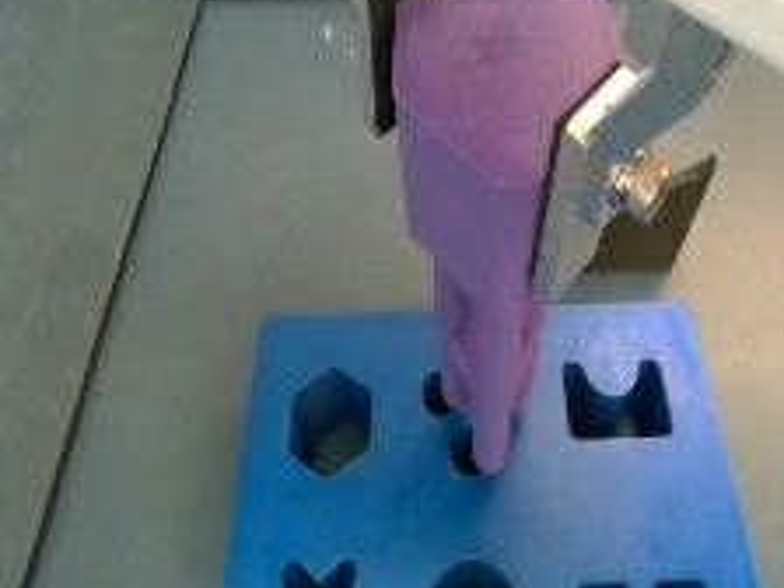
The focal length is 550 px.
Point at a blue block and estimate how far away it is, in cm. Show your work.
Location: (642, 533)
Opposite edges: (236, 518), (736, 518)
Span in the image = 736 − 236 = 500 px
Actual span ≈ 22.4 cm
Depth = focal length × actual span / span in the image = 550 × 22.4 / 500 = 24.6 cm
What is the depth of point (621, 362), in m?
0.276
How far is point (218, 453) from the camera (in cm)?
31.2
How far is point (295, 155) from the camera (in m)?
0.410
